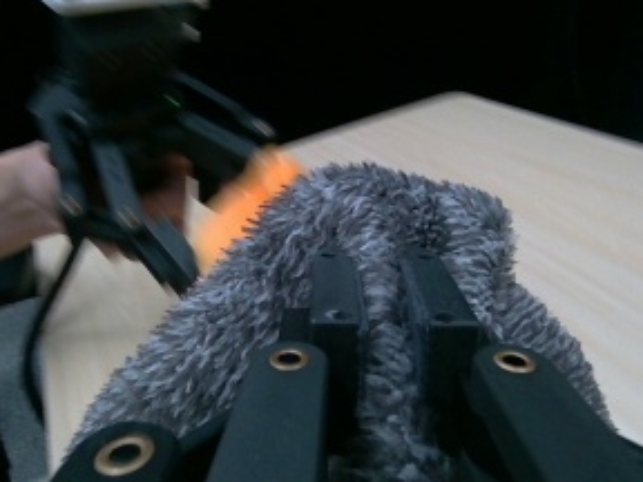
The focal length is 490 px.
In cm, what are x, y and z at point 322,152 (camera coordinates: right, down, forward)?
(0.1, -11.0, 61.0)

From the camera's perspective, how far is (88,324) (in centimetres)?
37.9

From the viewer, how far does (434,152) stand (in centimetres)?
56.7

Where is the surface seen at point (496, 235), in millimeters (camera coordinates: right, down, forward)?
(37, -1, 104)

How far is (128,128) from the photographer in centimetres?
22.2

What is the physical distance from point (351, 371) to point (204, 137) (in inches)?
7.10

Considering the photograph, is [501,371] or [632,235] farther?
[632,235]

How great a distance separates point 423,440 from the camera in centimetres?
7.4

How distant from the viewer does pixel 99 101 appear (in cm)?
21.8

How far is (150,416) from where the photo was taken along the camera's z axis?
0.261ft

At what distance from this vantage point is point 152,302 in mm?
394

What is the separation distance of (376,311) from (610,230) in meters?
0.384

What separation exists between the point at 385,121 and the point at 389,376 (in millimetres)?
625

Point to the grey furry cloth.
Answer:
(376, 222)

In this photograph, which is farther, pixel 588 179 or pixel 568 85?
pixel 568 85

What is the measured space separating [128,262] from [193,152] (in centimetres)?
24.7

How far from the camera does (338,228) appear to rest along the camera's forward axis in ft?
0.348

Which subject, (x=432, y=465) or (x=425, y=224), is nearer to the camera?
(x=432, y=465)
